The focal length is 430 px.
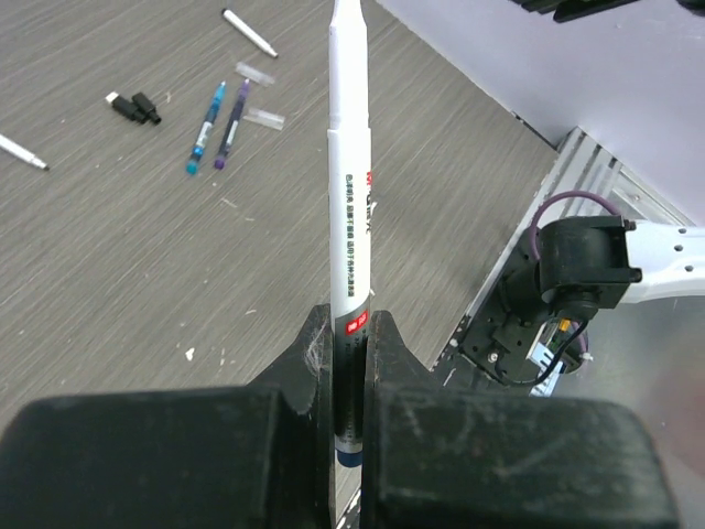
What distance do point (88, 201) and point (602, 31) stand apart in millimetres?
620

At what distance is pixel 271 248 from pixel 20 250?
0.214 m

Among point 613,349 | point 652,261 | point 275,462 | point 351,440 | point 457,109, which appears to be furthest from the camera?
point 457,109

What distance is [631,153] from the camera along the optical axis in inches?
24.57

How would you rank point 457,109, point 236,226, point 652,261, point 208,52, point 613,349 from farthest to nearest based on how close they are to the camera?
point 457,109, point 613,349, point 208,52, point 236,226, point 652,261

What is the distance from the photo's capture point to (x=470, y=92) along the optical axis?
1.958ft

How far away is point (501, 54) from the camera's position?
62.6cm

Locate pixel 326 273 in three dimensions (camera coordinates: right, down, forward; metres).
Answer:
(-0.027, 0.007, 0.441)

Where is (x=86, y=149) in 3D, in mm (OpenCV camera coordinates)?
(-255, -112, 409)

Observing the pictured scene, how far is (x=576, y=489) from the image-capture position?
0.034m

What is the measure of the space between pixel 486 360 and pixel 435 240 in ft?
0.469

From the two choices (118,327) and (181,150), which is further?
(181,150)

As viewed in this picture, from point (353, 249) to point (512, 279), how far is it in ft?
1.333

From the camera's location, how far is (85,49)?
444mm

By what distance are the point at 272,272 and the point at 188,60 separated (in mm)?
263

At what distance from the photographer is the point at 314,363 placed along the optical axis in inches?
3.75

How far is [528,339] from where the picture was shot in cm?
47.8

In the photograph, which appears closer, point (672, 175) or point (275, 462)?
point (275, 462)

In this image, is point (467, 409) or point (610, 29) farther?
point (610, 29)

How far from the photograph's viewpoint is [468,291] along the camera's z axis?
48.6 centimetres

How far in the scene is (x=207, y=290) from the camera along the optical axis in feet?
1.312

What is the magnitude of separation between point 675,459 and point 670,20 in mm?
504

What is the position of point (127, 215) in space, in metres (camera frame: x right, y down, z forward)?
(-0.211, -0.048, 0.400)
